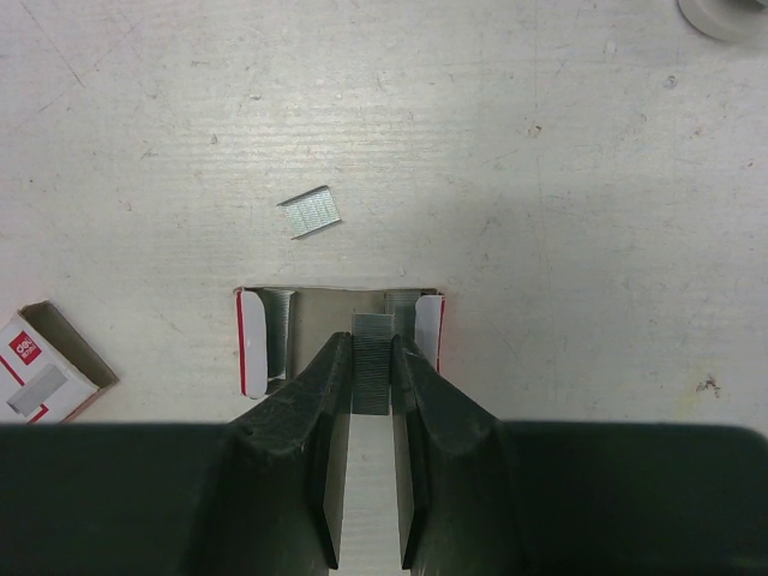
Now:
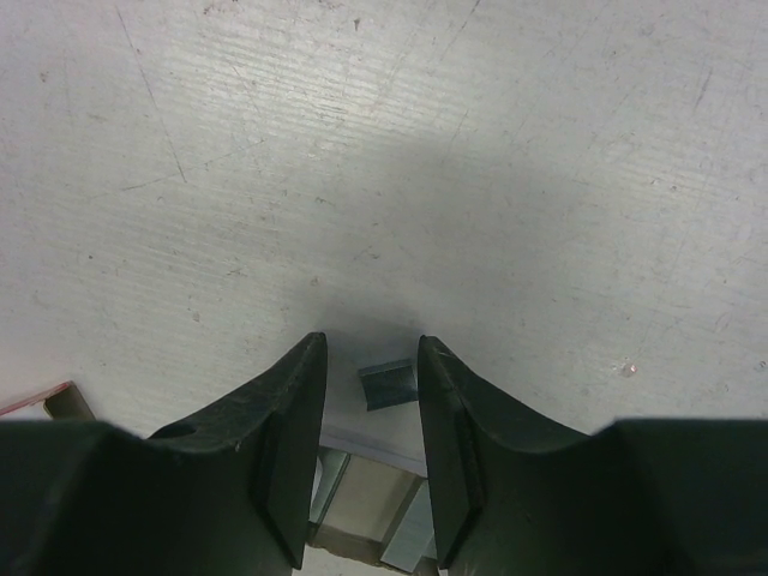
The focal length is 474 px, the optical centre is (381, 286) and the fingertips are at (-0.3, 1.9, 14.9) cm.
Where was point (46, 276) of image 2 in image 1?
[2, 210]
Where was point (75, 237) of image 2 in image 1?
[13, 167]
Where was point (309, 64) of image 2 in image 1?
out of view
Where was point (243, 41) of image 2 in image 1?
out of view
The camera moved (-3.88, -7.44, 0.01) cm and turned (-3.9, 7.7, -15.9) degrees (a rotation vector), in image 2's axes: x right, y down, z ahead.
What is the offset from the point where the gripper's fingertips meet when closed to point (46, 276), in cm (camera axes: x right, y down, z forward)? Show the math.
In image 1: (2, 210)
Lens distortion: small
Corrected for the turn = (2, 210) rotated by (3.9, -7.7, 15.9) degrees = (-78, 38)
Shift in y = 38 − 276 = -238 px
Pixels from centre = 38 − 286 = -248 px
Depth = (focal length × move down − pixels from centre × move ahead) ÷ shift = (474 × (-7.44) − (-248) × 0.01) ÷ (-238) = (-3526.56 − (-2.48)) ÷ (-238) = -3524.08 ÷ (-238) = 14.8 cm
Right of the camera = (x − centre x) × depth ÷ focal length = (46 − 381) × 14.8 ÷ 474 = -10.5 cm
Down from the camera = (y − centre y) × depth ÷ focal length = (276 − 286) × 14.8 ÷ 474 = -0.3 cm
From the fingertips = (right, down, depth) − fingertips = (-10.5, -0.3, 14.8) − (-0.3, 1.9, 14.9) = (-10.2, -2.2, -0.1) cm
If I closed now, would that point be between the fingertips? no
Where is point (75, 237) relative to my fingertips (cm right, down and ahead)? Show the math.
In image 1: (13, 167)
Lens distortion: small
Corrected for the turn = (13, 167) rotated by (3.9, -7.7, 15.9) degrees = (-53, -6)
Shift in y = -6 − 237 = -243 px
Pixels from centre = -6 − 286 = -292 px
Depth = (focal length × move down − pixels from centre × move ahead) ÷ shift = (474 × (-7.44) − (-292) × 0.01) ÷ (-243) = (-3526.56 − (-2.92)) ÷ (-243) = -3523.64 ÷ (-243) = 14.5 cm
Right of the camera = (x − centre x) × depth ÷ focal length = (75 − 381) × 14.5 ÷ 474 = -9.4 cm
Down from the camera = (y − centre y) × depth ÷ focal length = (237 − 286) × 14.5 ÷ 474 = -1.5 cm
From the fingertips = (right, down, depth) − fingertips = (-9.4, -1.5, 14.5) − (-0.3, 1.9, 14.9) = (-9.1, -3.4, -0.4) cm
If I closed now, would that point be between the fingertips? no
